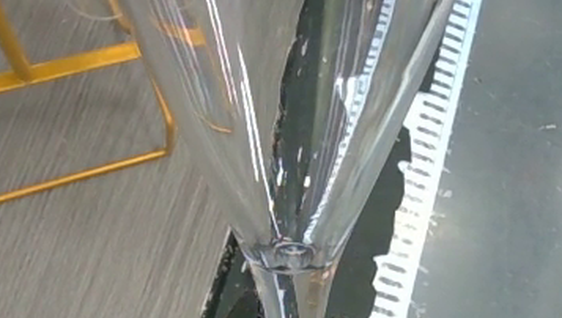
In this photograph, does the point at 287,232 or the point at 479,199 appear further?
the point at 479,199

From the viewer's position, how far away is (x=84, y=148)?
47.2cm

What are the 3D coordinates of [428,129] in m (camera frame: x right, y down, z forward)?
(0.113, -0.021, 0.516)

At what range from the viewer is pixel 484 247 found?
0.489 meters

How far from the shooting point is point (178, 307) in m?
0.444

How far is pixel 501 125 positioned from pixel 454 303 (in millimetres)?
149

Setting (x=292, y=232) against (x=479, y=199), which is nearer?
(x=292, y=232)

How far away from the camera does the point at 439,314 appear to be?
1.530 ft

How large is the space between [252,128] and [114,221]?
0.383m

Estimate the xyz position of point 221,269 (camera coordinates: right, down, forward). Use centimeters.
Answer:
(-4.0, 7.5, 45.8)

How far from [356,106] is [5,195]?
0.408 m

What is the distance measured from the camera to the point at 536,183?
0.515 metres

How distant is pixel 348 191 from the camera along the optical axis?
0.097 meters

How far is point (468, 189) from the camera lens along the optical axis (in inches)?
19.83

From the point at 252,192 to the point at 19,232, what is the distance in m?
0.388

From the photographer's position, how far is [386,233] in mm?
481

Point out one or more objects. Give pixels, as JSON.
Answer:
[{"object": "wine glass", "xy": [282, 48]}]
